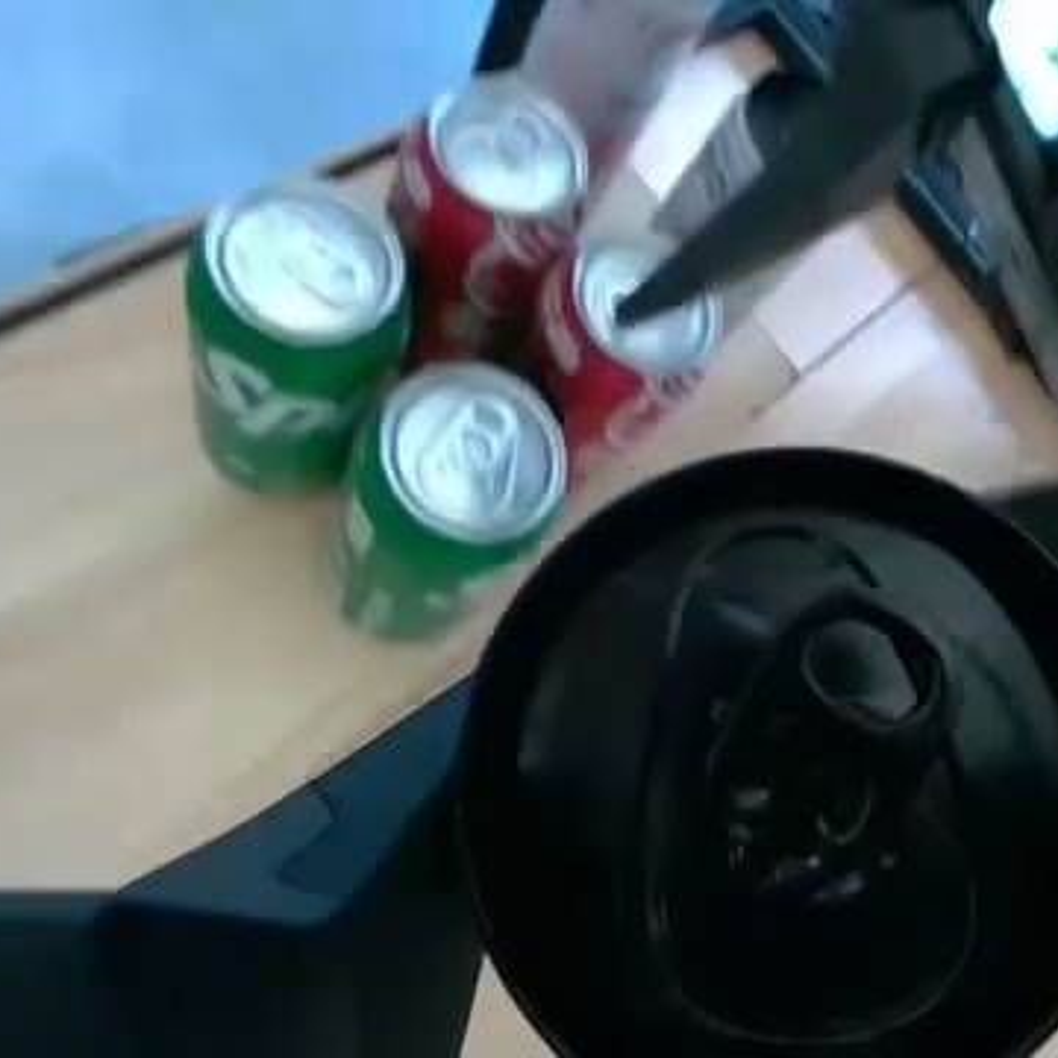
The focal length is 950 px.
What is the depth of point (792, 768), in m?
0.075
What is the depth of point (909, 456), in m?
0.577
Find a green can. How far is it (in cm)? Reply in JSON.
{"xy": [298, 310], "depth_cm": 26.9}
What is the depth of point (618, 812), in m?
0.076
